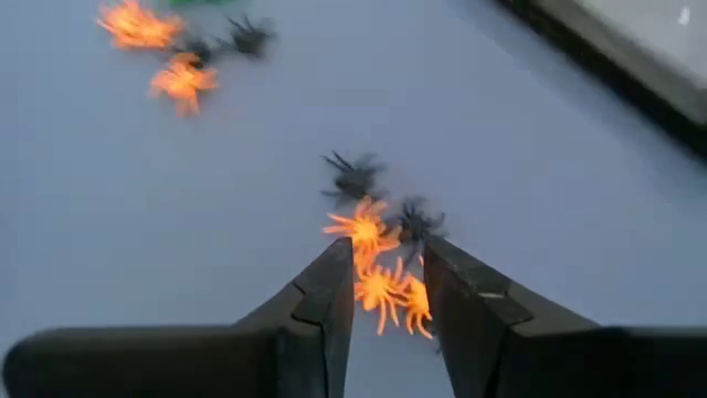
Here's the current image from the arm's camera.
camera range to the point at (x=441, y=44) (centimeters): 22
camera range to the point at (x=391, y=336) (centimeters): 16
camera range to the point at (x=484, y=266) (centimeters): 8
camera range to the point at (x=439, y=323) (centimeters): 9
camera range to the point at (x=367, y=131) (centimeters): 20
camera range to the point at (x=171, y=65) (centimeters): 21
